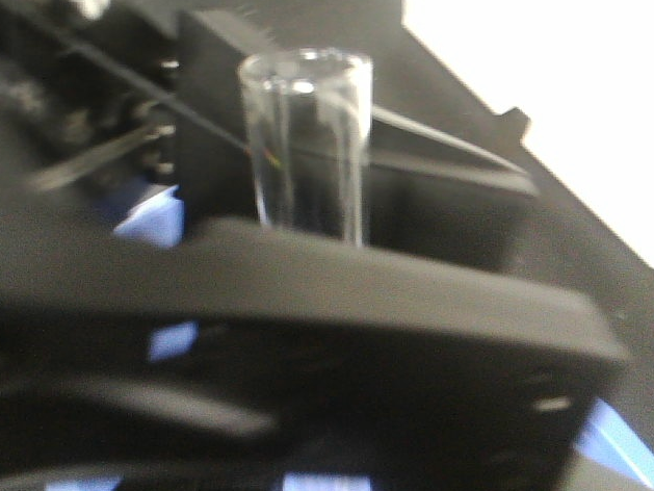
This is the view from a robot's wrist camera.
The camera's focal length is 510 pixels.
A string stretched from point (411, 140) to point (108, 453) would measure 8 cm.
Of point (206, 207) and point (561, 262), the one farther from the camera is point (561, 262).
The camera sees point (47, 454) at a depth of 6 cm.
Between point (206, 207) and point (47, 454), the distance is 7 cm.
In camera coordinates, point (411, 140) has a depth of 11 cm.
